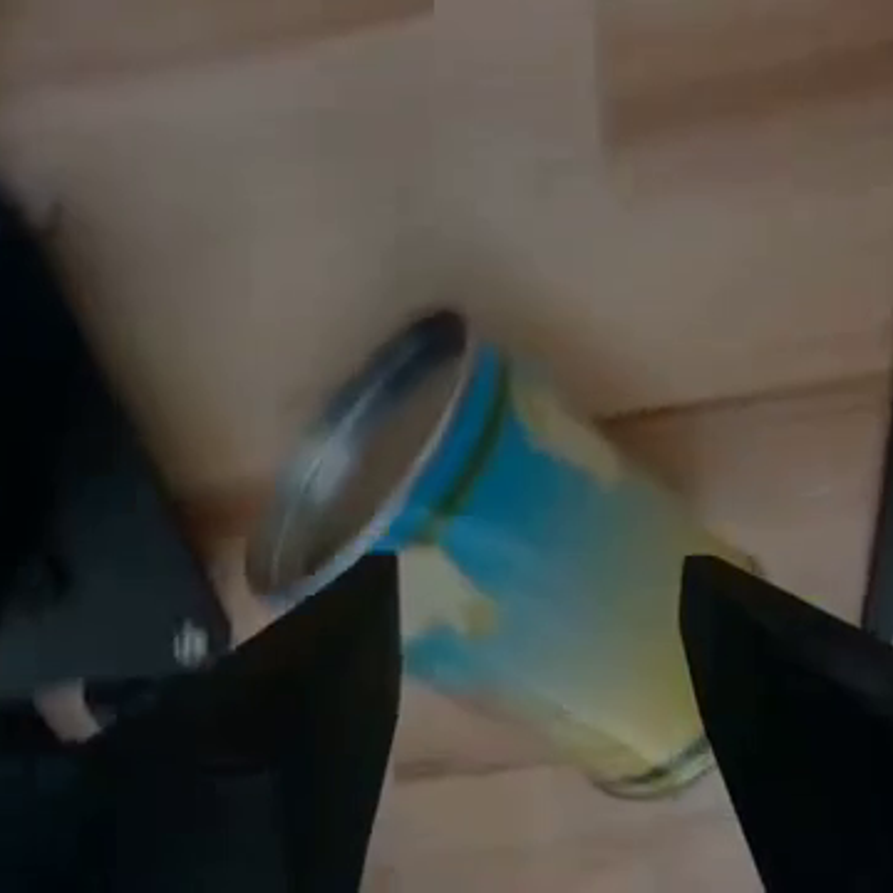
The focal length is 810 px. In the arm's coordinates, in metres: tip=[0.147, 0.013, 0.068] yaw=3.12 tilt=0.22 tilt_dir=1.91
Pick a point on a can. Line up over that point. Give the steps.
Can: pixel (450, 472)
Where the gripper would land: (509, 405)
Offset right in the image ~ -0.013 m
Offset up in the image ~ -0.007 m
Image right, in the arm's axes = (cos(yaw), sin(yaw)) = (cos(3.12), sin(3.12)) = (-1.000, 0.022)
Image up, in the arm's axes = (-sin(yaw), cos(yaw)) = (-0.022, -1.000)
Move = offset right * image right + offset up * image up = -0.013 * (-1.000, 0.022) + (-0.007) * (-0.022, -1.000) = (0.013, 0.007) m
New position = tip + move = (0.147, 0.013) + (0.013, 0.007) = (0.160, 0.020) m
Distance to move = sqrt(0.013**2 + 0.007**2) = 0.015 m
Lined up before moving (within 0.02 m)? 0.015 < 0.02, so yes
